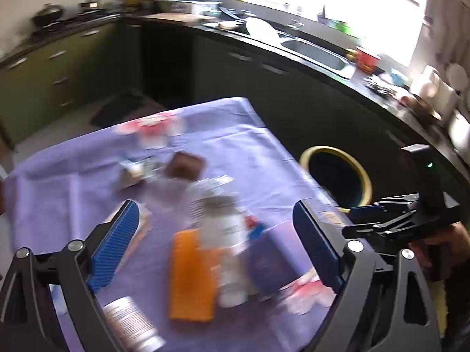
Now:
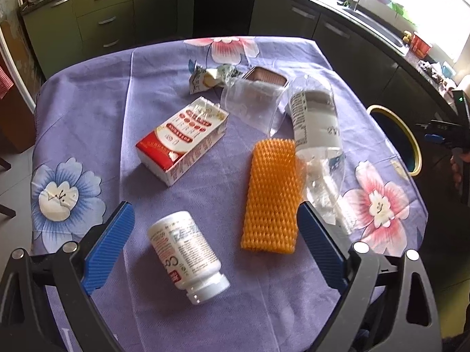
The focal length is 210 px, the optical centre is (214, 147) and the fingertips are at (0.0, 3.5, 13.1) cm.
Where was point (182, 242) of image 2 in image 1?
[122, 321]
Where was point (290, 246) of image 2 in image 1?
[206, 317]
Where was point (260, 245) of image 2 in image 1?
[184, 317]
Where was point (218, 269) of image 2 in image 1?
[155, 333]
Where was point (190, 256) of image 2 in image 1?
[129, 329]
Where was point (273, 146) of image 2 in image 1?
[188, 238]
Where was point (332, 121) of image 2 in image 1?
[228, 223]
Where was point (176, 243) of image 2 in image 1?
[117, 322]
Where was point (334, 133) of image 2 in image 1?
[231, 233]
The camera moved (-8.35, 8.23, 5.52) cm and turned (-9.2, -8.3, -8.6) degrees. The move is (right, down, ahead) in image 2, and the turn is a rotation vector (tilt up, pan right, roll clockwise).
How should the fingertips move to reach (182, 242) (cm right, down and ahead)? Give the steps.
In image 1: (122, 321)
Lens distortion: too large to triangulate
Depth ≈ 16.3 cm
Right of the camera ≈ -2.7 cm
Down from the camera ≈ 8.0 cm
Offset = (right, down, depth) - fingertips = (-2.7, 8.0, 16.3) - (0.0, 3.5, 13.1) = (-2.7, 4.5, 3.2) cm
Is that point where the fingertips would close? no
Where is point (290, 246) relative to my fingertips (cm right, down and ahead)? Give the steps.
In image 1: (206, 317)
Lens distortion: too large to triangulate
Depth ≈ 18.3 cm
Right of the camera ≈ 7.5 cm
Down from the camera ≈ 9.8 cm
Offset = (right, down, depth) - fingertips = (7.5, 9.8, 18.3) - (0.0, 3.5, 13.1) = (7.5, 6.3, 5.2) cm
Is that point where the fingertips would close? no
